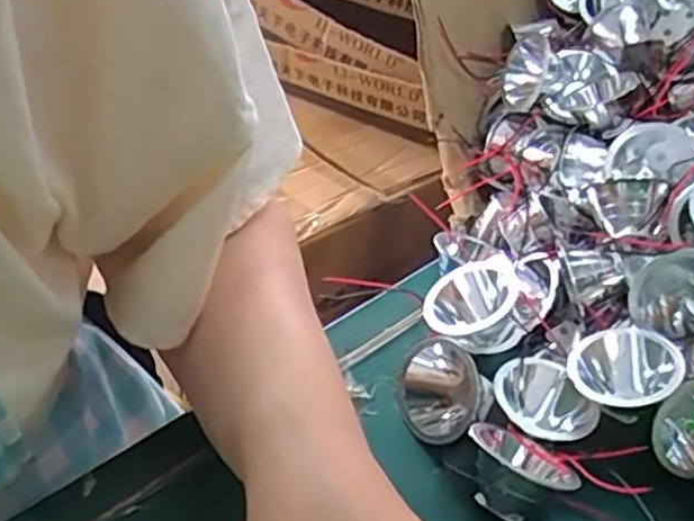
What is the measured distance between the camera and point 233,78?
210 millimetres

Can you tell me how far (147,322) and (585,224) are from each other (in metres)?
0.218

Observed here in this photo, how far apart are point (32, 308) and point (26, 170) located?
0.167 ft

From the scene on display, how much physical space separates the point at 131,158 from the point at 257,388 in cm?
7.8

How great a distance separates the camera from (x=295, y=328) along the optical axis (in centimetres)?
25.9

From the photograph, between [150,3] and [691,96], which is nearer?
[150,3]

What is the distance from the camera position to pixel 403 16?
893mm

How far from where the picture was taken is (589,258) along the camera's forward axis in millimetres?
340

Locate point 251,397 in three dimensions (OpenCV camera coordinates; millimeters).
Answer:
(-28, 40, 218)

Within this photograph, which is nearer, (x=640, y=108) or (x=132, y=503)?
(x=132, y=503)

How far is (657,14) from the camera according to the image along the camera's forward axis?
1.370 ft

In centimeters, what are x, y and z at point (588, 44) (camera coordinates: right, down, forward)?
(13.9, -12.5, 43.1)

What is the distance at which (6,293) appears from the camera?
0.683 feet

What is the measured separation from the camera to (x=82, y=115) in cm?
21.1

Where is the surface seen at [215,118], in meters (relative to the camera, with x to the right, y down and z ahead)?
(-0.038, -0.041, 0.214)

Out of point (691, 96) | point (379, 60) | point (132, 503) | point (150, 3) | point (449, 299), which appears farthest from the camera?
point (379, 60)

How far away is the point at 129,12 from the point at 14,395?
0.121 meters

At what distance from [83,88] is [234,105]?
4.2 cm

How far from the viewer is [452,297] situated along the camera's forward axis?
1.130 feet

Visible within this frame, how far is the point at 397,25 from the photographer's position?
89.3cm

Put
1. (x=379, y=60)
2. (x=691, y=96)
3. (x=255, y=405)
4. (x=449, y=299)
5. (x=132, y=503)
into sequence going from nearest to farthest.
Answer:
1. (x=255, y=405)
2. (x=132, y=503)
3. (x=449, y=299)
4. (x=691, y=96)
5. (x=379, y=60)

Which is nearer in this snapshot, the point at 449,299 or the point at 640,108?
the point at 449,299

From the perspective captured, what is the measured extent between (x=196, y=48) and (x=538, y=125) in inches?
11.12
